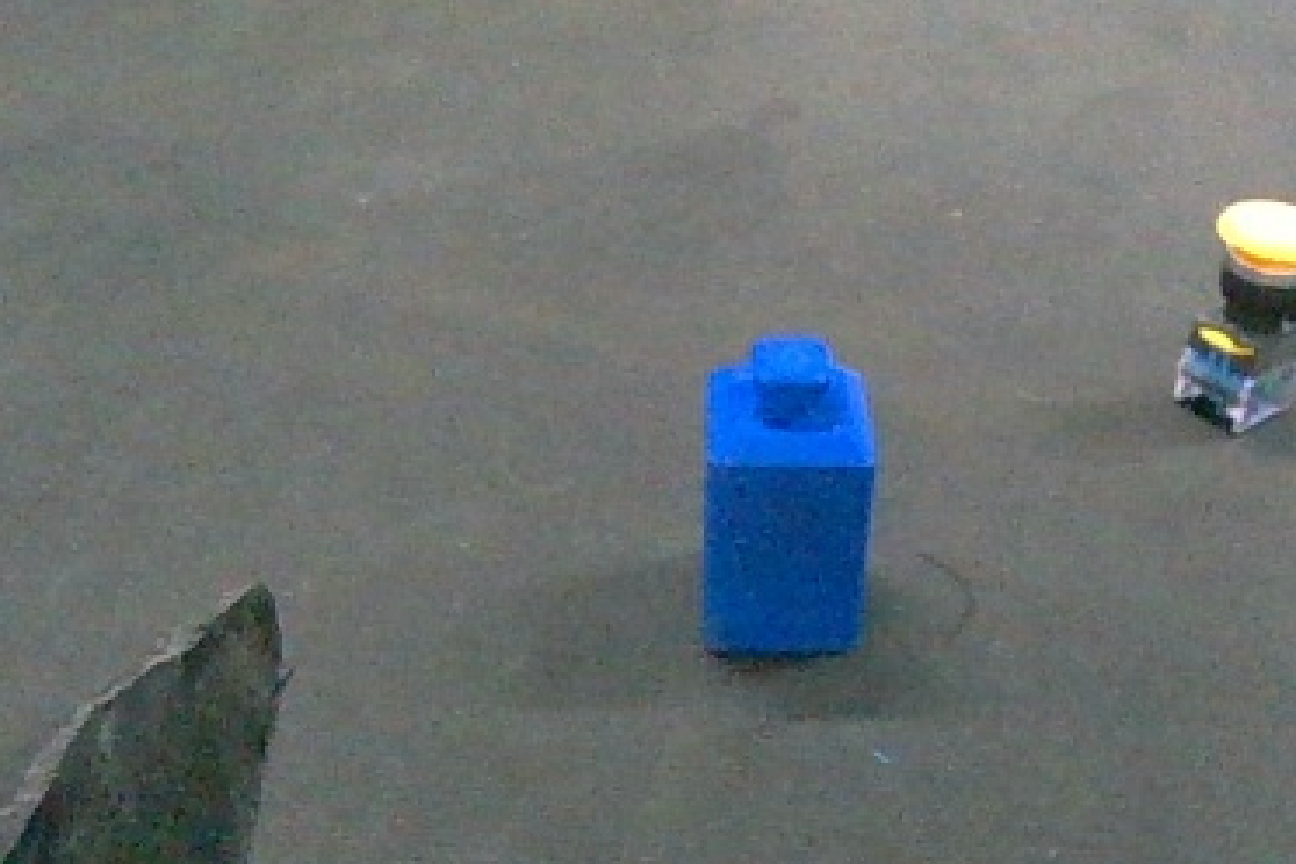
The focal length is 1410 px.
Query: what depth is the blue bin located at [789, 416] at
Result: 38.6 cm
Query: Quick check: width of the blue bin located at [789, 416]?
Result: 4.5 cm
